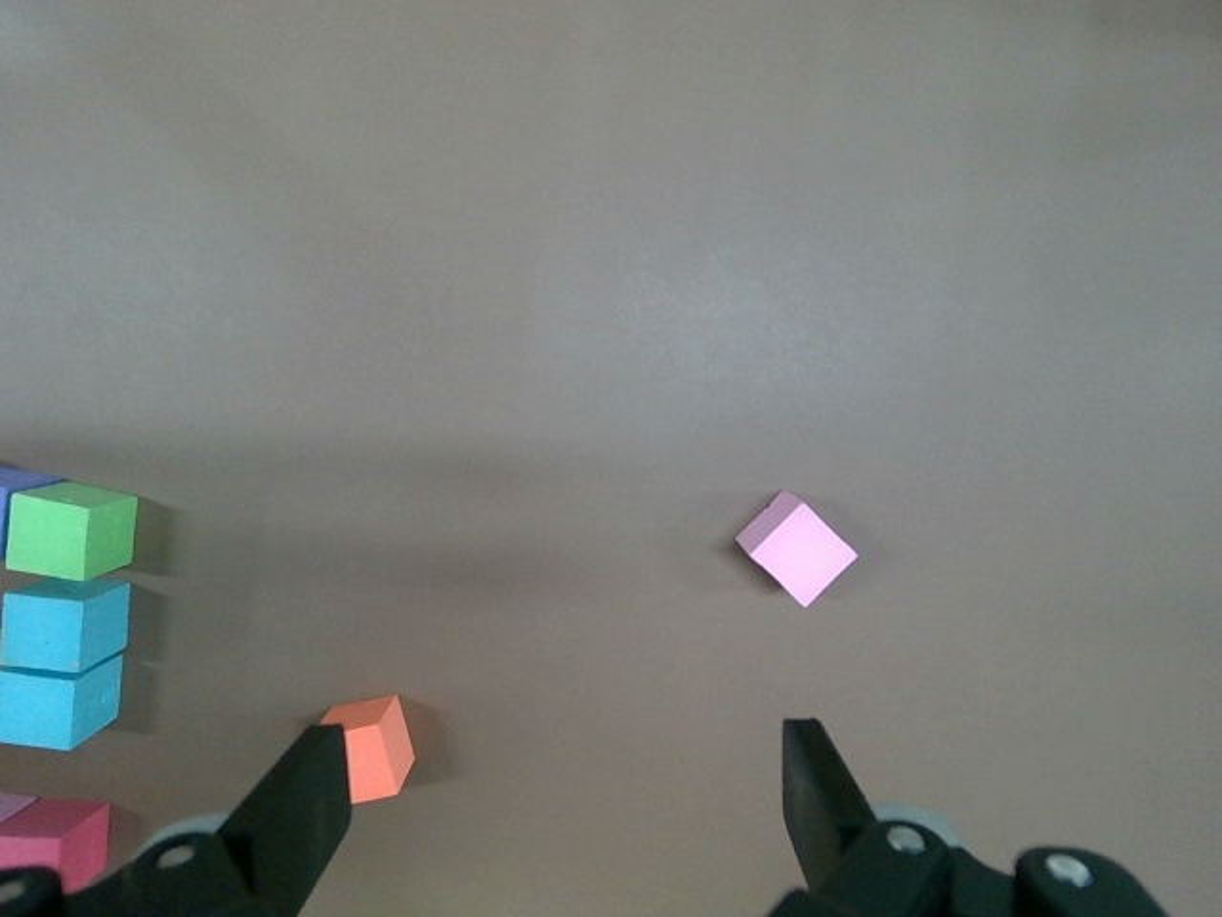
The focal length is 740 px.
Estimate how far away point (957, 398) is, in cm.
61.9
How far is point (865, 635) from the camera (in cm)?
64.1
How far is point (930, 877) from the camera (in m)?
0.096
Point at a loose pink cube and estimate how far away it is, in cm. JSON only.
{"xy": [799, 551], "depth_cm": 57.1}
